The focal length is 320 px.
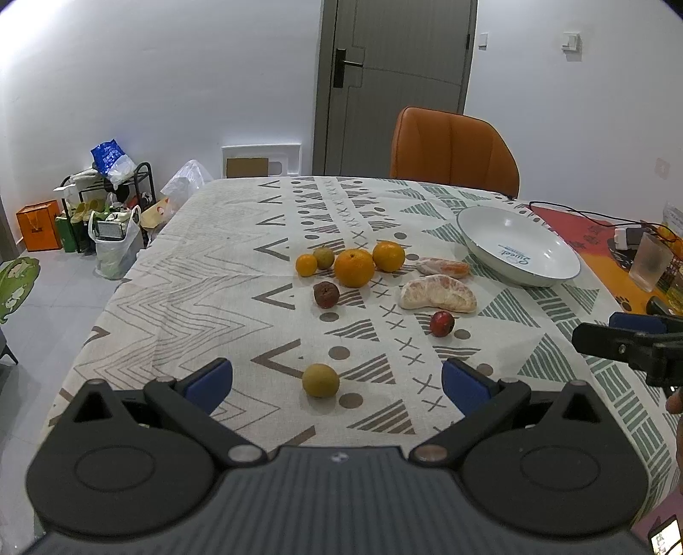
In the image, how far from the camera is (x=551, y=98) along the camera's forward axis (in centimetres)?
92.6

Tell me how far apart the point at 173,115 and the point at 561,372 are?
1.967 m

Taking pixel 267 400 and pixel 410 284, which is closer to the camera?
pixel 267 400

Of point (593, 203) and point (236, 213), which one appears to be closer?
point (236, 213)

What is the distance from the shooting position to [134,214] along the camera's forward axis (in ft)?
4.570

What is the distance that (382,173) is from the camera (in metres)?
1.824

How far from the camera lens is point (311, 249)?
387 millimetres

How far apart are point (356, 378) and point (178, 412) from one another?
19.0cm

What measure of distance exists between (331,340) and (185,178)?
1566mm

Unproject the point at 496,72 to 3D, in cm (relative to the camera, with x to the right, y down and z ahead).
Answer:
(82.5, -111.5, 123.9)

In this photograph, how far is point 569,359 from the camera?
0.267 meters

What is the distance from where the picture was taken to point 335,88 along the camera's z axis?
1.499 meters

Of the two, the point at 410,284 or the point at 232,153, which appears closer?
the point at 410,284

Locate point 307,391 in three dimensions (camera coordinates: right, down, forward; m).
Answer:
(-0.023, 0.078, 0.223)

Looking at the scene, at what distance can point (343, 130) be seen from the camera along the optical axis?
165.1 cm

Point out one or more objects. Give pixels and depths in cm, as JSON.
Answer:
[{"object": "greenish-brown fruit", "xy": [323, 256], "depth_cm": 35.7}]

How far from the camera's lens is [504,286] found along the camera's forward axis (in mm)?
367

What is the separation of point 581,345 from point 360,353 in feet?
0.579
